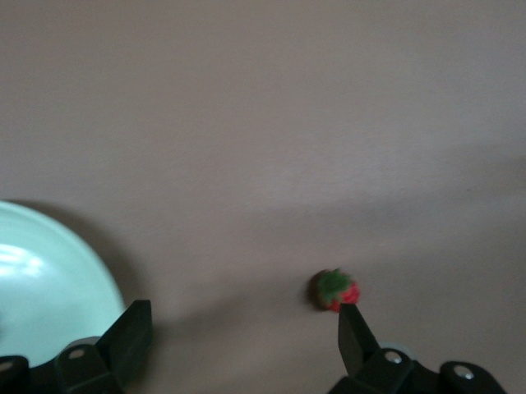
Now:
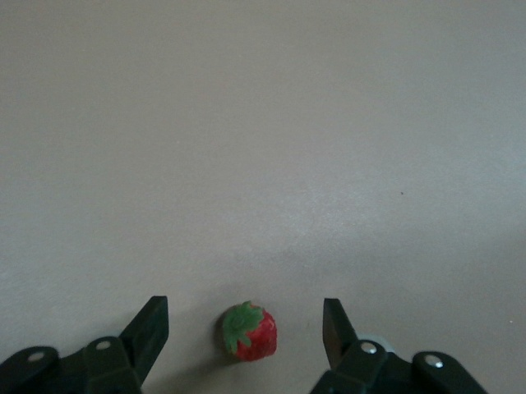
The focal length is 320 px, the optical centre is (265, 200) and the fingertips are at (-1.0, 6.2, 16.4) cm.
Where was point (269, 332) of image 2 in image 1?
[355, 294]
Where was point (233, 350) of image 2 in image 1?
[328, 304]
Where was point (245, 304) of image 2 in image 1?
[336, 271]
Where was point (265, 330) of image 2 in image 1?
[353, 292]
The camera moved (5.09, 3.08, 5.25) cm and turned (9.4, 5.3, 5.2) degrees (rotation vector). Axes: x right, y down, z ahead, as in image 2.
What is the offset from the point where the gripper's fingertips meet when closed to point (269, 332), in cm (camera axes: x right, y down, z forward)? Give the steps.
Same point in image 1: (355, 294)
Lens distortion: small
With the camera's turn undone = (355, 294) rotated by (-9.4, -5.3, -5.2) degrees = (339, 344)
Shift in x = 339 - 269 = 70 px
Pixels from centre = 339 - 265 = 74 px
Depth = (focal length · move right - pixels from centre · move ahead) / shift = (320 · 5.09 - 74 · 5.25) / 70 = (1628.8 - 388.5) / 70 = 1240.3 / 70 = 17.7 cm
Right of the camera = (x - centre x) · depth / focal length = (269 - 265) · 17.7 / 320 = 0.2 cm
Down from the camera = (y - centre y) · depth / focal length = (332 - 200) · 17.7 / 320 = 7.3 cm
From the fingertips = (right, down, depth) - fingertips = (0.2, 7.3, 17.7) - (-1.0, 6.2, 16.4) = (1.2, 1.1, 1.3) cm
Is that point where the fingertips would close? maybe
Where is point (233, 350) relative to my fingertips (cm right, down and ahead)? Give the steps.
Same point in image 1: (328, 304)
Lens distortion: small
With the camera's turn undone = (328, 304) rotated by (-9.4, -5.3, -5.2) degrees = (313, 358)
Shift in x = 313 - 233 = 80 px
Pixels from centre = 313 - 265 = 48 px
Depth = (focal length · move right - pixels from centre · move ahead) / shift = (320 · 5.09 - 48 · 5.25) / 80 = (1628.8 - 252) / 80 = 1376.8 / 80 = 17.2 cm
Right of the camera = (x - centre x) · depth / focal length = (233 - 265) · 17.2 / 320 = -1.7 cm
Down from the camera = (y - centre y) · depth / focal length = (350 - 200) · 17.2 / 320 = 8.1 cm
From the fingertips = (right, down, depth) - fingertips = (-1.7, 8.1, 17.2) - (-1.0, 6.2, 16.4) = (-0.7, 1.9, 0.8) cm
Is that point where the fingertips would close? no
